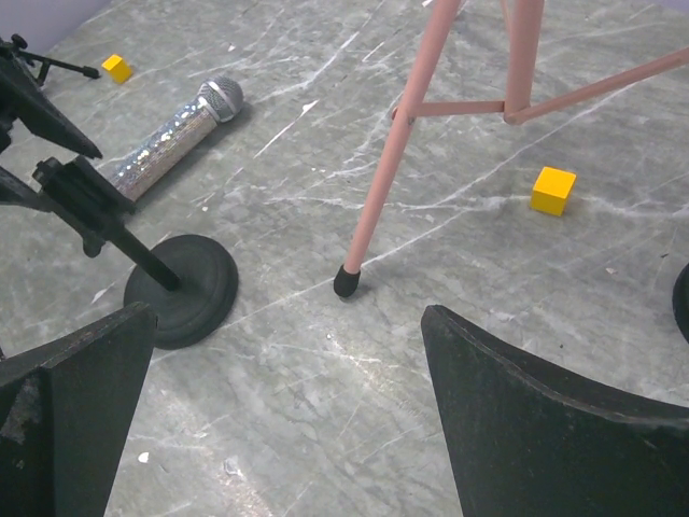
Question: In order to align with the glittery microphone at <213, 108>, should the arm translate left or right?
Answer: Left.

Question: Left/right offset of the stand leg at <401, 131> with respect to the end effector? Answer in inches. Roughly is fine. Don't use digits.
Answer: Right three inches.

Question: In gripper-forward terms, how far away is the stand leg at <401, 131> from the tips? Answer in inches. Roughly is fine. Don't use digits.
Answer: Seven inches.

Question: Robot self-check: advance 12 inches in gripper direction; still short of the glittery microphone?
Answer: Yes.

